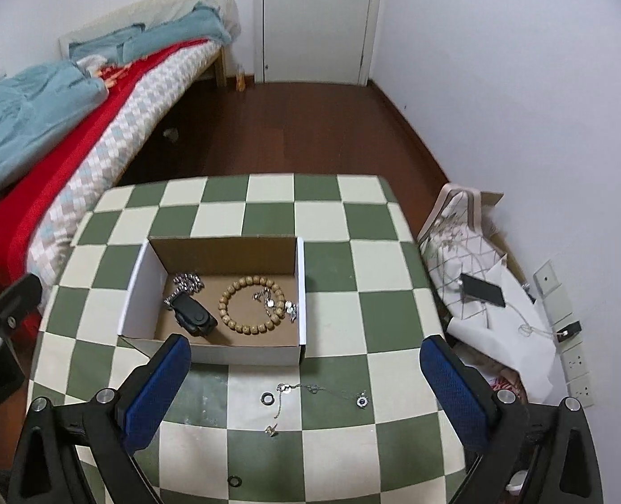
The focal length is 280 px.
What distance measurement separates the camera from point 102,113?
21.89 inches

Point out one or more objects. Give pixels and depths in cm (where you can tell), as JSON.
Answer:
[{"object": "silver chain", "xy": [188, 283]}, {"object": "bag", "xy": [455, 240], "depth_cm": 70.6}, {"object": "wooden bead bracelet", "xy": [249, 305]}, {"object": "phone", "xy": [484, 290], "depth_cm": 61.3}, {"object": "door", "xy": [316, 17]}, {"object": "small charm", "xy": [271, 430], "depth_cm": 22.5}]

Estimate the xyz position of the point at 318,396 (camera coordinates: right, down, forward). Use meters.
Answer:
(0.009, 0.145, 0.250)

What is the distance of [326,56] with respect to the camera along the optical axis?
1.760m

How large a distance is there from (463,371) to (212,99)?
209.7 cm

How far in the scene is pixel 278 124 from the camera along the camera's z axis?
1430mm

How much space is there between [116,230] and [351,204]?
14.95 inches

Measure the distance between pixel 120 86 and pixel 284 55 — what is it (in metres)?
1.463

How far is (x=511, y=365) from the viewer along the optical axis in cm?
43.3

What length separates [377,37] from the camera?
160.5 centimetres

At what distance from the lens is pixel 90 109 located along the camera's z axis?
54.6 cm

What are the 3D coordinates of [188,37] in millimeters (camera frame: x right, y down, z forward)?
(-739, -1328, 1185)

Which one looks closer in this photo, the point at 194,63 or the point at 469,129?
the point at 469,129

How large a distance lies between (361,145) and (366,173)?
24.7 centimetres

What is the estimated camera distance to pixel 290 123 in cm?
144.6

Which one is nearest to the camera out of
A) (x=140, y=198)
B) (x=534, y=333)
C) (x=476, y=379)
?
(x=476, y=379)

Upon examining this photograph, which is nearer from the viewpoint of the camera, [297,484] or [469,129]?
[297,484]

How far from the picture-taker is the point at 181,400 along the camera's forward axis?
0.765 feet
